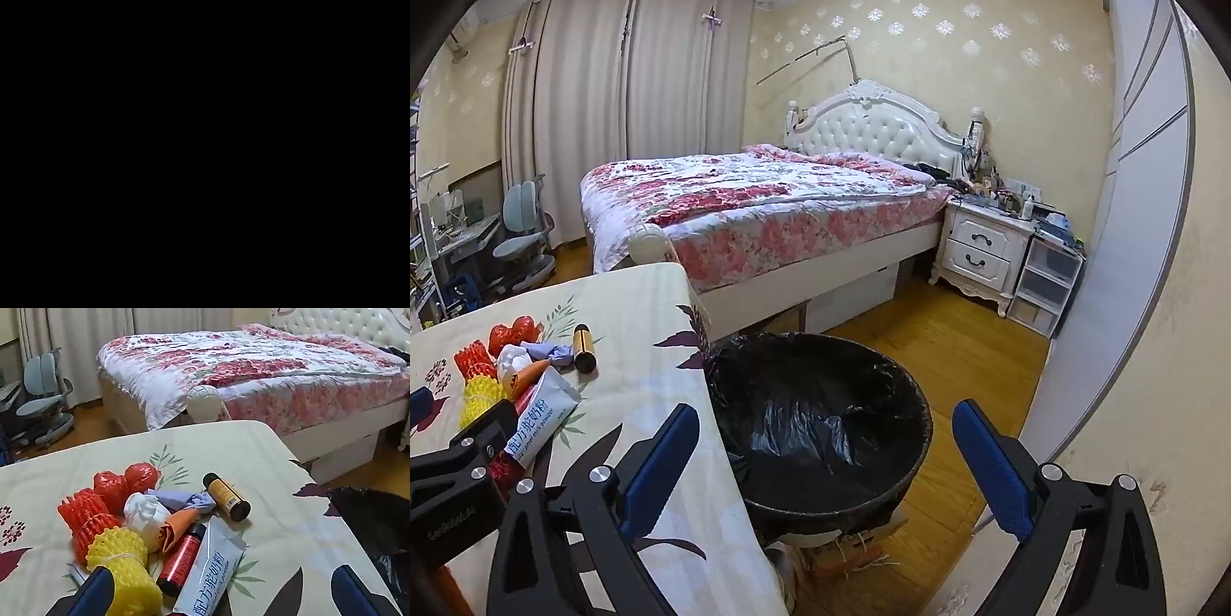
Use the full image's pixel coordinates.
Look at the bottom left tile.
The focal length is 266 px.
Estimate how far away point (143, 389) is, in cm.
79.7
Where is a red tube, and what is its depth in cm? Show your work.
Location: (180, 562)
Edge pixels: (168, 552), (193, 563)
Size in pixels = √((193 − 168)² + (563 − 552)²) = 27 px
Actual size ≈ 2.2 cm
Distance from the camera = focal length × actual size ÷ size in pixels = 266 × 2.2 ÷ 27 = 21.7 cm
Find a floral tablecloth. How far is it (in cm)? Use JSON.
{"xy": [8, 527], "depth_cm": 26.3}
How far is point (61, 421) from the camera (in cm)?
207.9
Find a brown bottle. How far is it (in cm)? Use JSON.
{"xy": [227, 497], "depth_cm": 26.5}
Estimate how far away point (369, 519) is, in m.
0.412
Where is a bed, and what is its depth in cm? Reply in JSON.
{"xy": [244, 376], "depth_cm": 75.0}
